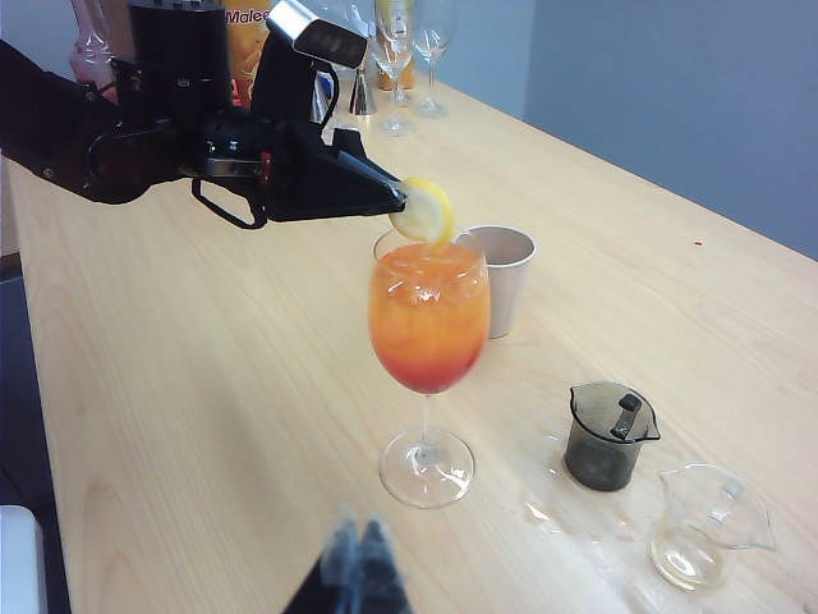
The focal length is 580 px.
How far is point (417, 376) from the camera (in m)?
0.349
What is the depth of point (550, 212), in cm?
78.1
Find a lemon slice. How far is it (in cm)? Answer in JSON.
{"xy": [427, 216], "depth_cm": 34.9}
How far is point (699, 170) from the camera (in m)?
1.773
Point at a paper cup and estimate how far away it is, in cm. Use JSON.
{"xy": [509, 248], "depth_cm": 57.0}
